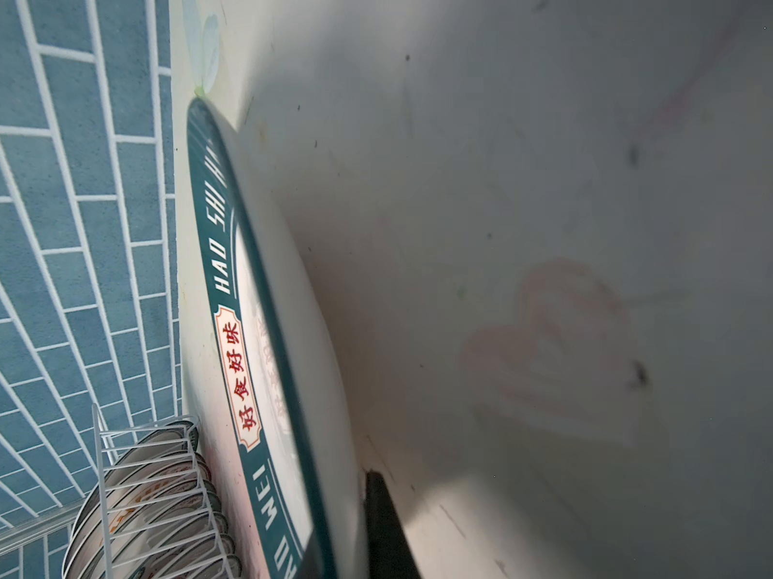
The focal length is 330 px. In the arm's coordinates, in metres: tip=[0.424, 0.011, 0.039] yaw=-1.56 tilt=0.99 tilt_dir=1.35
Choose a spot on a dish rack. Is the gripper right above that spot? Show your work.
Dish rack: at (162, 525)
Spot straight below the gripper: (410, 455)
Gap right in the image ≈ -0.276 m
Gap up in the image ≈ -0.231 m
Image right, in the arm's axes = (cos(yaw), sin(yaw)) = (cos(-1.56), sin(-1.56)) = (0.011, -1.000)
Image up, in the arm's axes = (-sin(yaw), cos(yaw)) = (1.000, 0.011)
Move = gap right × image right + gap up × image up = -0.276 × (0.011, -1.000) + (-0.231) × (1.000, 0.011) = (-0.234, 0.273) m
New position = tip + move = (0.424, 0.011) + (-0.234, 0.273) = (0.190, 0.284) m
Distance to move = √((-0.234)² + 0.273²) = 0.360 m
Lined up (within 0.02 m)? 0.360 ≥ 0.02, so no
